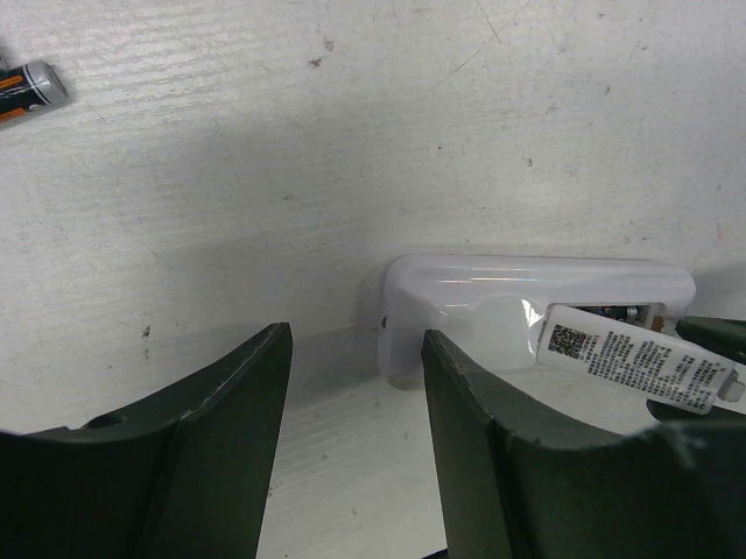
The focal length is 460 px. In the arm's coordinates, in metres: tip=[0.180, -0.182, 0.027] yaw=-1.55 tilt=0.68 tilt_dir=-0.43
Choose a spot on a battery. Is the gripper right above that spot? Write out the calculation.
Battery: at (32, 87)
Going straight down, the gripper lands at: (343, 322)
Error right in the image ≈ -0.080 m
Error up in the image ≈ 0.073 m
Image right, in the arm's axes = (cos(yaw), sin(yaw)) = (cos(-1.55), sin(-1.55)) = (0.021, -1.000)
Image up, in the arm's axes = (-sin(yaw), cos(yaw)) = (1.000, 0.021)
Move = error right × image right + error up × image up = -0.080 × (0.021, -1.000) + 0.073 × (1.000, 0.021) = (0.071, 0.082) m
Goal = tip + move = (0.180, -0.182) + (0.071, 0.082) = (0.251, -0.100) m
Length of the move = √(0.071² + 0.082²) = 0.108 m
Lined up (within 0.02 m)? 0.108 ≥ 0.02, so no
